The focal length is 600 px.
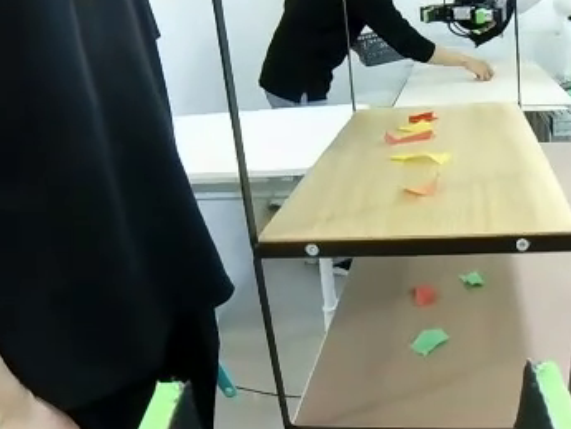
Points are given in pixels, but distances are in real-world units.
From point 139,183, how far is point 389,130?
260 millimetres

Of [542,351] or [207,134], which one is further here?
[207,134]

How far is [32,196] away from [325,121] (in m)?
1.04

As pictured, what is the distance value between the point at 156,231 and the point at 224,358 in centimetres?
158.0

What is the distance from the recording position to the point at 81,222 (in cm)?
51.5

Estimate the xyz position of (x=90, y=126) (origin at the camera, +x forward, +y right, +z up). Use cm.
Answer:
(51.6, -17.6, 7.8)

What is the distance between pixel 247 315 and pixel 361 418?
1.98 metres

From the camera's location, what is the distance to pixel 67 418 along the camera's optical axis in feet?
1.72

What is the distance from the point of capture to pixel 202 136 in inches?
59.13

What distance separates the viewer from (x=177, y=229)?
647 millimetres

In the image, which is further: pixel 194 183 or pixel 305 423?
pixel 194 183

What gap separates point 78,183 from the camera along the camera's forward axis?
50.7cm

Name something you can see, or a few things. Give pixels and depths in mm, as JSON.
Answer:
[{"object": "shelf", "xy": [419, 174], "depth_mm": 453}]

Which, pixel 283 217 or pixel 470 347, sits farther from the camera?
pixel 470 347

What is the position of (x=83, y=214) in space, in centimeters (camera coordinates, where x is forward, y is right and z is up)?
(51.4, -18.0, 0.0)

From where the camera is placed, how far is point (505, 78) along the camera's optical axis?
2.07m

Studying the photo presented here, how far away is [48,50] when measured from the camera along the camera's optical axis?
471 mm

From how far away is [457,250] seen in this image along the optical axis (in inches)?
13.59
